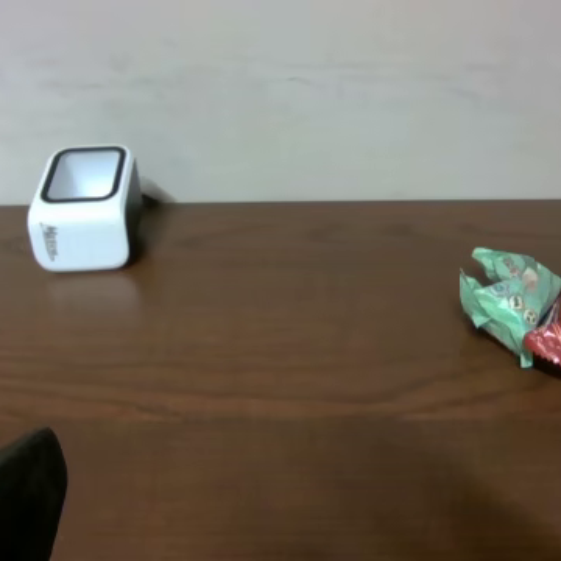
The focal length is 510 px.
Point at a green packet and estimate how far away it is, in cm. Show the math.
Pixel: (505, 306)
Endpoints: (460, 286), (540, 317)
Size in pixels = √((540 − 460)² + (317 − 286)²) = 86 px
Real size ≈ 5.9 cm
Distance from the camera = focal length × real size / size in pixels = 510 × 5.9 / 86 = 35.0 cm
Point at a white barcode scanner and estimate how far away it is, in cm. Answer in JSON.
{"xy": [83, 218], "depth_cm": 44.8}
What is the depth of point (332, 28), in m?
0.512
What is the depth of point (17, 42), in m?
0.529
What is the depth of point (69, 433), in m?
0.311
